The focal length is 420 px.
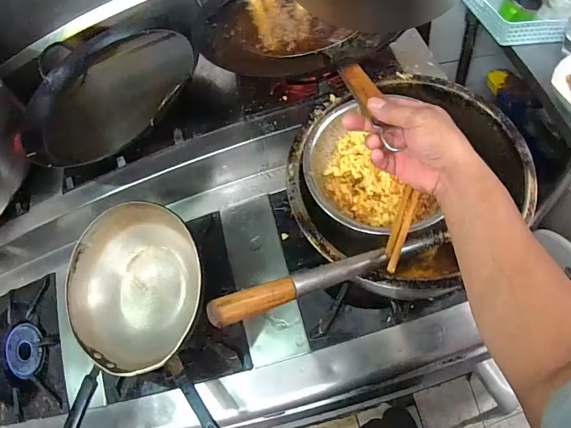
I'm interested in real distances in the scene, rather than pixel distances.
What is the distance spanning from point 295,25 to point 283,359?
588mm

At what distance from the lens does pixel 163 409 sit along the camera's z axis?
2.095 feet

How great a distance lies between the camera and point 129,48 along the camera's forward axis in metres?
0.800

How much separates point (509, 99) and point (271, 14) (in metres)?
0.694

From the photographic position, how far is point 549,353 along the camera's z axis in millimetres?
287

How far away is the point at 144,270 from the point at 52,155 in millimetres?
332

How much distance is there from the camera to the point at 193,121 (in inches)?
30.09

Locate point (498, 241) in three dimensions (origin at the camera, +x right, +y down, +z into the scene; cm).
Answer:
(19.3, 2.2, 34.6)

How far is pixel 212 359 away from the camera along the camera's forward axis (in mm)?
668

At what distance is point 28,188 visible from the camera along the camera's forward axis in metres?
0.773

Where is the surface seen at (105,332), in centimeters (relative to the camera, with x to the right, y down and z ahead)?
(-32.3, 19.6, 66.8)

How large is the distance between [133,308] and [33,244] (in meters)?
0.311

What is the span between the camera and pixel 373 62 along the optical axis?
0.741 m

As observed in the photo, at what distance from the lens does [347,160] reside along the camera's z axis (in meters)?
0.632

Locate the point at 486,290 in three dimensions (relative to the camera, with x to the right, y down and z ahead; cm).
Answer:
(18.5, 6.9, 35.1)

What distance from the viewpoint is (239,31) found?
2.431 feet

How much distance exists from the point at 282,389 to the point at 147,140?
510 mm
